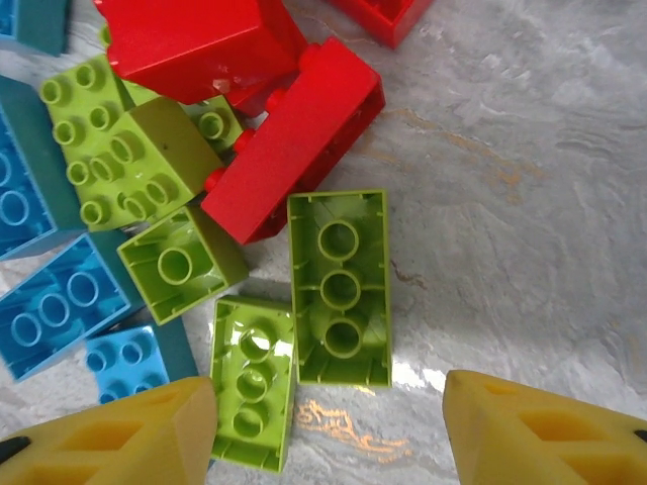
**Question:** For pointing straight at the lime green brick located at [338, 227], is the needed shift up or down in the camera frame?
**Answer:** Up

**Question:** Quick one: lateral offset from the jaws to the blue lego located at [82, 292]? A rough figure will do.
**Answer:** Left 93 millimeters

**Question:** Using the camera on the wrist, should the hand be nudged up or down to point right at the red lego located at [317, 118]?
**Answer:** Up

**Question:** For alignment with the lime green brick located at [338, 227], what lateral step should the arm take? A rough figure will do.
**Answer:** Right 3 millimeters

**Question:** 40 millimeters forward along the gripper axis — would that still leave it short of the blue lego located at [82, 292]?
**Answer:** Yes

